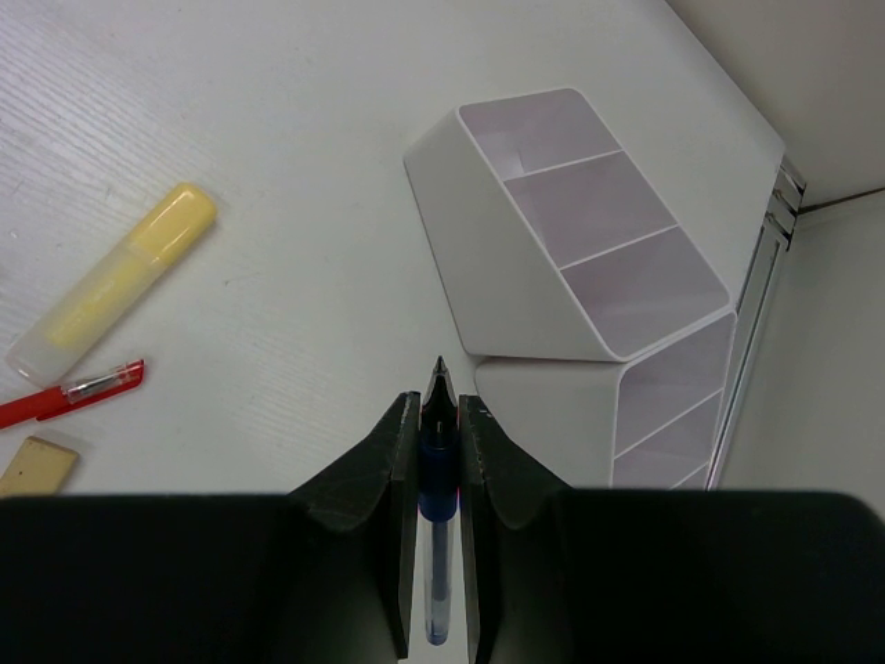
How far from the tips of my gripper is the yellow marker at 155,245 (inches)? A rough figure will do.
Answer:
~8 inches
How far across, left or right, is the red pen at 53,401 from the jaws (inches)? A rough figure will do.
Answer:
left: 7 inches
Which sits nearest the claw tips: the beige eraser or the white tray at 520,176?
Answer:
the white tray
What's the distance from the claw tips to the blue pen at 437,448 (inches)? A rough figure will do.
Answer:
~1 inch
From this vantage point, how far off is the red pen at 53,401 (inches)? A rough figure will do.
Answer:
~10 inches
